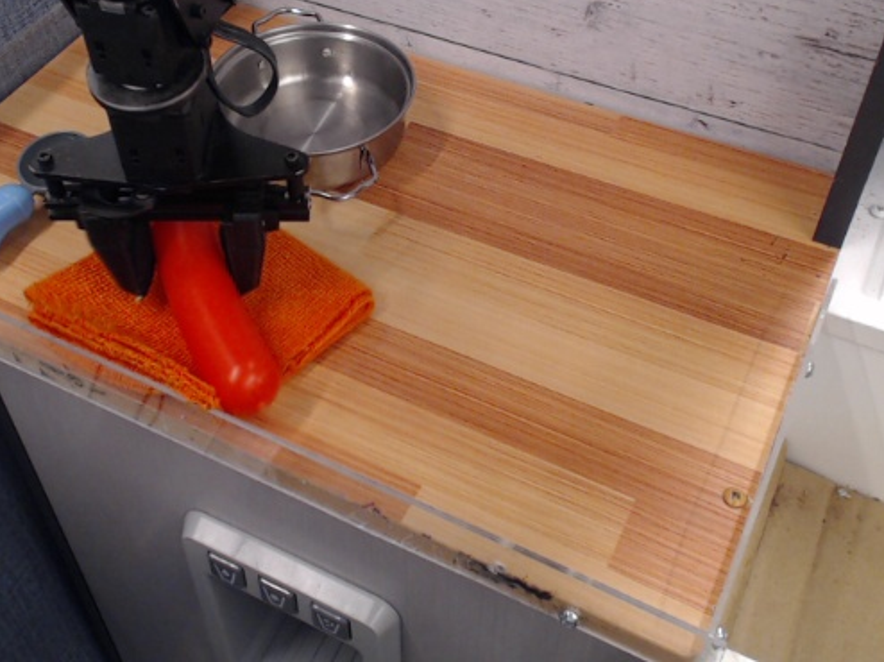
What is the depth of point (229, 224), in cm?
40.6
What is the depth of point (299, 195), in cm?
41.2
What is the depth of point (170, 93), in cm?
36.0
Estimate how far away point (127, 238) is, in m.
0.426
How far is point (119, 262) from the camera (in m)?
0.426
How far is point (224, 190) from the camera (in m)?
0.418
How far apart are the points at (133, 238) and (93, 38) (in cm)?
10.5
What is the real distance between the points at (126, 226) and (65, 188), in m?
0.027
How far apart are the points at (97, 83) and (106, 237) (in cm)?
7.2
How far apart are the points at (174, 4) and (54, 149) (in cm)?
10.2
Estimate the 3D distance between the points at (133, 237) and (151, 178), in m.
0.048
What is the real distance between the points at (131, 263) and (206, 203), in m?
0.044
